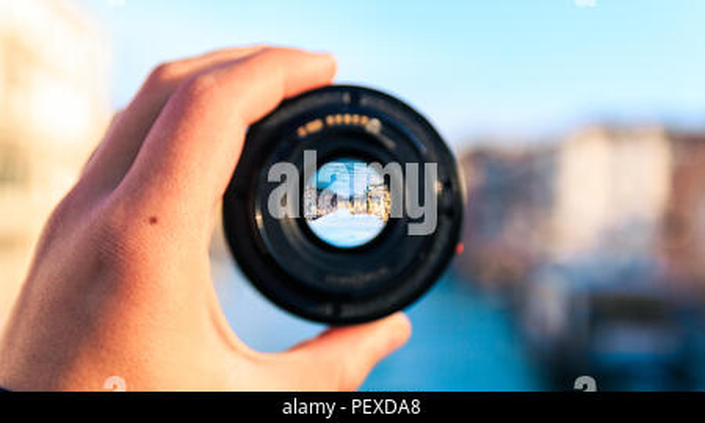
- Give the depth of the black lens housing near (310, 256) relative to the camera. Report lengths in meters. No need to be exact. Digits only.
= 0.21
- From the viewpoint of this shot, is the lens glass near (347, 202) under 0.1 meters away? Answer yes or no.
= no
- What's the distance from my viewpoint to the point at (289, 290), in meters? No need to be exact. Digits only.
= 0.21
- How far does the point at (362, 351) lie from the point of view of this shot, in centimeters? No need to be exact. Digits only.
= 22
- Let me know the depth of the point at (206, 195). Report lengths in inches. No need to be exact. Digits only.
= 7
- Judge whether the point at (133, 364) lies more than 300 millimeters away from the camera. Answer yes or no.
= no
